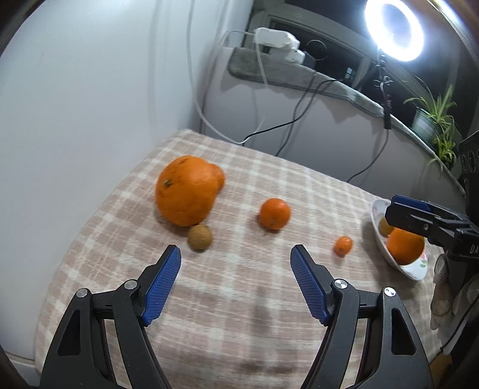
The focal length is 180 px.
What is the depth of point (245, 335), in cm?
12.4
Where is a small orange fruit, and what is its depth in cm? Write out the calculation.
Pixel: (275, 212)
Edge pixels: (270, 229), (279, 199)
Apparent span = sqrt((279 - 270)^2 + (229 - 199)^2) = 31 px
True span ≈ 3.7 cm
Distance from the camera = focal length * true span / apparent span = 180 * 3.7 / 31 = 21.5 cm
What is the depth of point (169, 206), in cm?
16.6
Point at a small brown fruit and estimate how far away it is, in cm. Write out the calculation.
Pixel: (200, 238)
Edge pixels: (200, 224), (200, 250)
Apparent span = 250 - 224 = 26 px
True span ≈ 2.6 cm
Distance from the camera = focal length * true span / apparent span = 180 * 2.6 / 26 = 18.0 cm
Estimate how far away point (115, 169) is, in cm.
19.8
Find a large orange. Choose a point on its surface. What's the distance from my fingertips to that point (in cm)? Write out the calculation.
Where the fingertips would meet: at (235, 247), depth ≈ 13.1 cm
Large orange: at (187, 185), depth ≈ 16.2 cm
Ahead = object depth - fingertip depth = 16.2 - 13.1 = 3.1 cm
Right of the fingertips ≈ -4.4 cm
Down from the fingertips ≈ -4.7 cm
Straight-line distance = sqrt(ahead^2 + right^2 + down^2) = sqrt(3.1^2 + (-4.4)^2 + (-4.7)^2) = 7.1 cm
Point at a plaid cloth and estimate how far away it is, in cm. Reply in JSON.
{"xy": [235, 323], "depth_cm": 13.1}
